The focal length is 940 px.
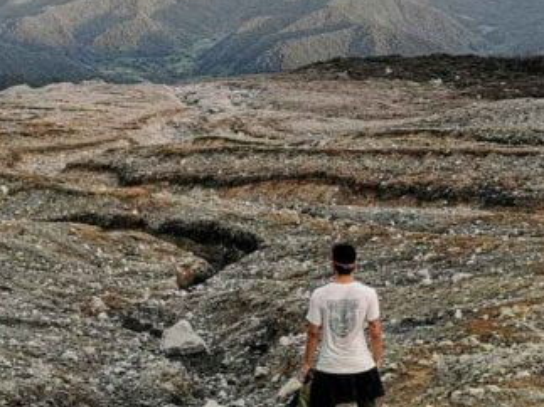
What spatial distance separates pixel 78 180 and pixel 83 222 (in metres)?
12.4

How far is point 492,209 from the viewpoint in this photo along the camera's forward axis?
39.4 m

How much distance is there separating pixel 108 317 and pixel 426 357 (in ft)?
38.2

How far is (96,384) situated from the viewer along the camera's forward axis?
21.6m

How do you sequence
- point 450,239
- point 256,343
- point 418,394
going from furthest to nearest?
point 450,239 > point 256,343 > point 418,394

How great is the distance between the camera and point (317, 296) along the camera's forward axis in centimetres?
1283

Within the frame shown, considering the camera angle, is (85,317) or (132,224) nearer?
(85,317)

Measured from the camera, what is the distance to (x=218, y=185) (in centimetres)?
4949

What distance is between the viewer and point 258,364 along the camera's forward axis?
2242 cm

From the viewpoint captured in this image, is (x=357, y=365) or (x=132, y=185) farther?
(x=132, y=185)

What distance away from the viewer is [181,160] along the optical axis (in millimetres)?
54707

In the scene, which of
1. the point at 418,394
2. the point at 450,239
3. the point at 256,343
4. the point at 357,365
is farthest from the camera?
the point at 450,239

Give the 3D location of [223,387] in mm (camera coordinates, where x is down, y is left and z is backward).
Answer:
(4237, 1128, -21766)

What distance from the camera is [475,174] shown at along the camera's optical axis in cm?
4308

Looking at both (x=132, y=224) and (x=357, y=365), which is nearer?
(x=357, y=365)

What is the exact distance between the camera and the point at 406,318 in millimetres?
22635

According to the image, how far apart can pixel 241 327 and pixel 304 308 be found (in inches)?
72.4

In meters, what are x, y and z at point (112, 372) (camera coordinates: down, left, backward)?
(4.05, 3.83, -22.59)

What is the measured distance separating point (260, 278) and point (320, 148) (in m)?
23.0

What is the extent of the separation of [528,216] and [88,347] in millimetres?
17562

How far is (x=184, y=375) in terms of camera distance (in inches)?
883

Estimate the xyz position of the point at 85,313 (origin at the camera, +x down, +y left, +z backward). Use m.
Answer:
(3.22, 5.47, -27.54)

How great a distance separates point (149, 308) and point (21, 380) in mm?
8404
